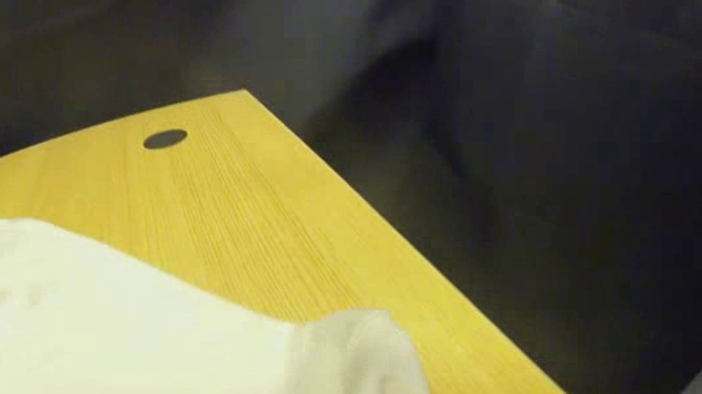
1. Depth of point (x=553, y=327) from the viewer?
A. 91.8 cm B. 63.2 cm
B. 63.2 cm
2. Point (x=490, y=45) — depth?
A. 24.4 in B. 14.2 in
A. 24.4 in
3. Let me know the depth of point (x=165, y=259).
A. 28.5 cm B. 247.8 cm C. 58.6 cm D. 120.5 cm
A. 28.5 cm
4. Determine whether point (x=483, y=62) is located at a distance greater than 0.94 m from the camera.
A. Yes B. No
B. No
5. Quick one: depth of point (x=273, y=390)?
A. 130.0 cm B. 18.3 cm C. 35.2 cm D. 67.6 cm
B. 18.3 cm
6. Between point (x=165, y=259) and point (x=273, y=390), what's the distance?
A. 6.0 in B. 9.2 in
A. 6.0 in
